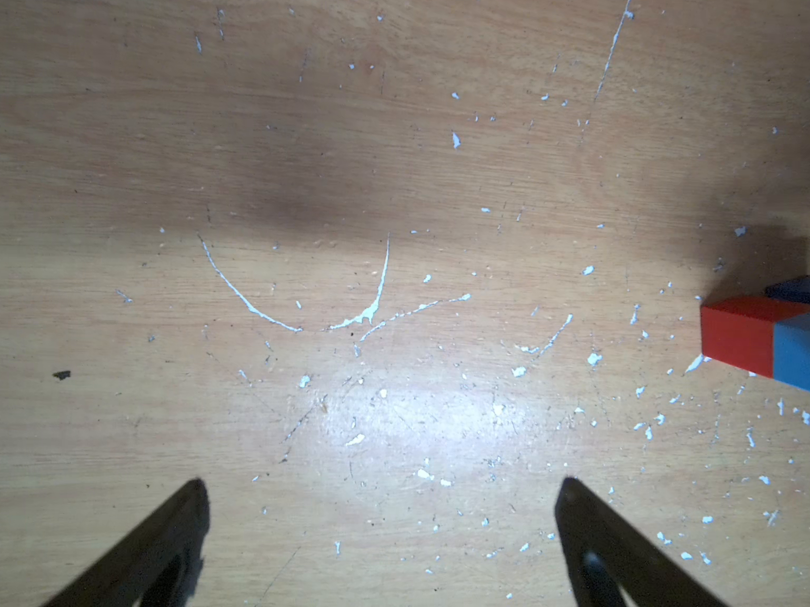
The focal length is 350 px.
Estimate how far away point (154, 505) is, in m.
0.205
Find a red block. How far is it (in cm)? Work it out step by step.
Location: (736, 323)
Edge pixels: (748, 370), (761, 296)
Span in the image = sqrt((761 - 748)^2 + (370 - 296)^2) = 75 px
Actual span ≈ 4.8 cm
Distance from the camera = focal length * actual span / span in the image = 350 * 4.8 / 75 = 22.4 cm
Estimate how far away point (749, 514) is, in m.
0.265
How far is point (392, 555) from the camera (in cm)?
23.0
